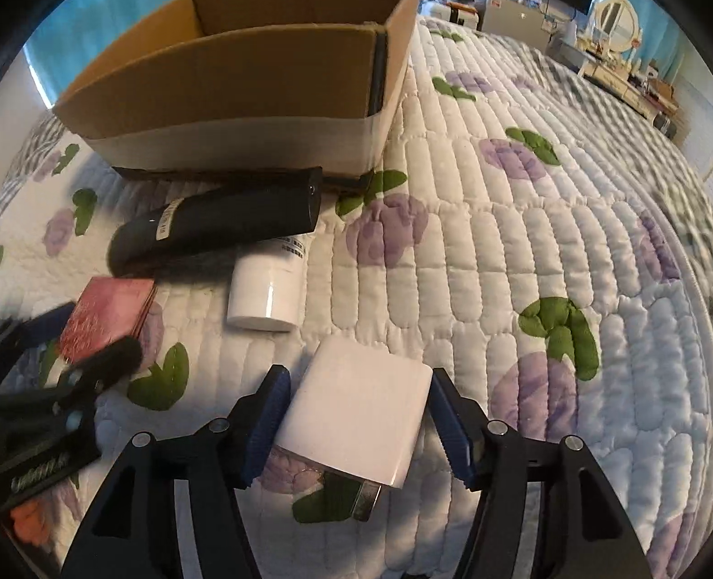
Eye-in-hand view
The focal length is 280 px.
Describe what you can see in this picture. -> Black gripper fingers hold a white, block-shaped object with a metal prong over a quilted bedspread with purple flowers and green leaves, near an open cardboard box, a black cylindrical object, a white cylindrical container and a pinkish-red object by another gripper.
Not the pixel distance, the real one: how far is the white plug charger seen at (x=359, y=418) from the spot seen at (x=268, y=289) (centimetres)? -> Estimated: 6.8 centimetres.
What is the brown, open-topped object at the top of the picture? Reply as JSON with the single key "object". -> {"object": "cardboard box"}
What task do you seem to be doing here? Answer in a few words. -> Picking up small items, perhaps to box them
what is distance of the floral quilt seen at (x=518, y=275) to the camera
I need it in centimetres. -> About 11.4 centimetres.
If you measured straight from point (x=373, y=329) to the floral quilt seen at (x=518, y=275) with a ruler, what would you get (centimetres)? -> Looks like 7.3 centimetres.
